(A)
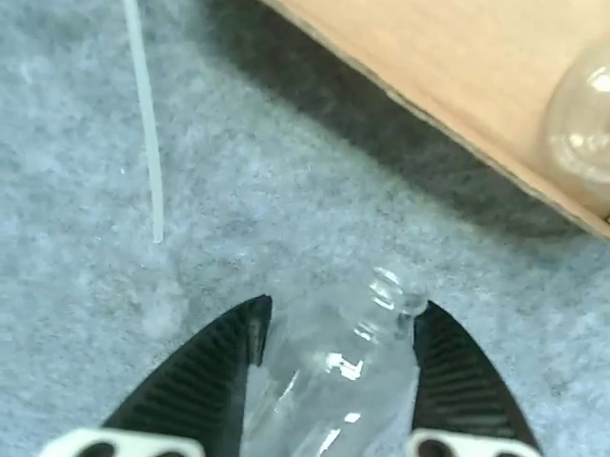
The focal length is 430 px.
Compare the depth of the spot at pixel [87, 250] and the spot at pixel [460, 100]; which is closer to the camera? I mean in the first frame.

spot at pixel [460, 100]

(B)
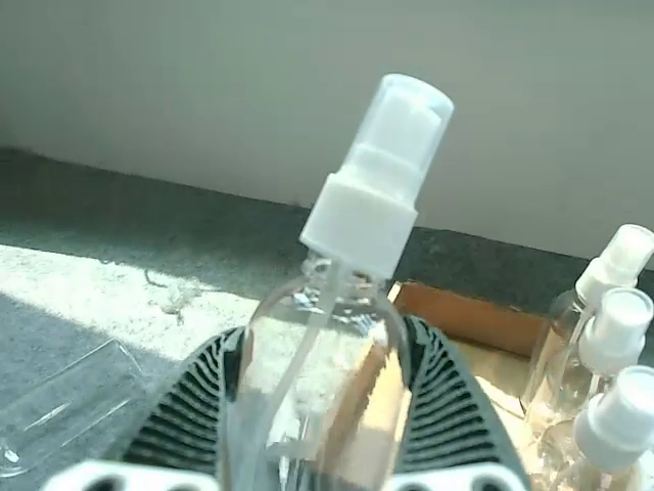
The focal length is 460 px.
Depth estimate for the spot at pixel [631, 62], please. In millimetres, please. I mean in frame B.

311

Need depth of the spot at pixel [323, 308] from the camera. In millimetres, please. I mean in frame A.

148

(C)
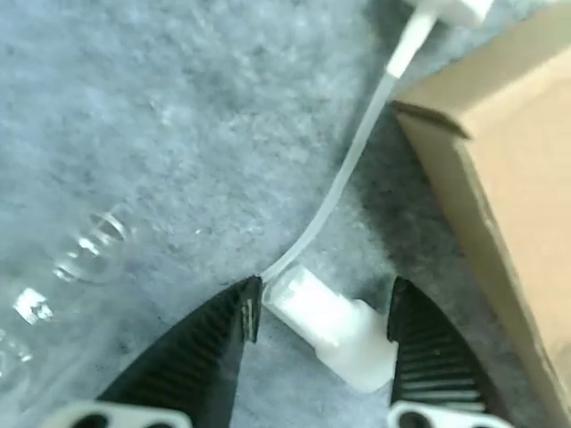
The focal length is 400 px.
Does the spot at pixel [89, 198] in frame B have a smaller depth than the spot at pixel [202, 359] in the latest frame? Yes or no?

No.

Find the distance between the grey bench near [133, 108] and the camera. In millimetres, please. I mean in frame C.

109

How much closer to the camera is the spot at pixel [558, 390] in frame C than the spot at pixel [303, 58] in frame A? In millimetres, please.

25

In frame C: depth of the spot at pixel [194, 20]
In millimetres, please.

102

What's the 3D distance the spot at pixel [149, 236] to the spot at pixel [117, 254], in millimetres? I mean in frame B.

36

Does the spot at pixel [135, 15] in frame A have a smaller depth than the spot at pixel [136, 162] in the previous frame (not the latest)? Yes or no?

Yes.

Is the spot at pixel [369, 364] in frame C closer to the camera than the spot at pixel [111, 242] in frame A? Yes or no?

Yes.

